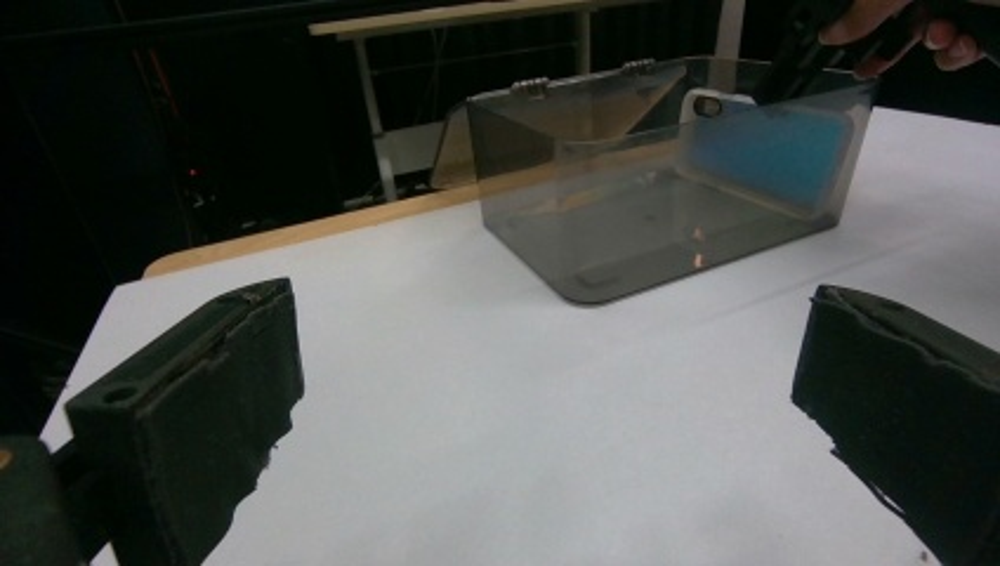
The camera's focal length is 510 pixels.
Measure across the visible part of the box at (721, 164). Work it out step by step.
Real size ≈ 25.6 cm
Opposite edges: (483, 206), (860, 141)
Apparent size = √((860 − 483)² + (206 − 141)²) = 383 px
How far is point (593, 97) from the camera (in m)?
0.429
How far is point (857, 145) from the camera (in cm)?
33.1
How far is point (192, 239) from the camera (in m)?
1.321
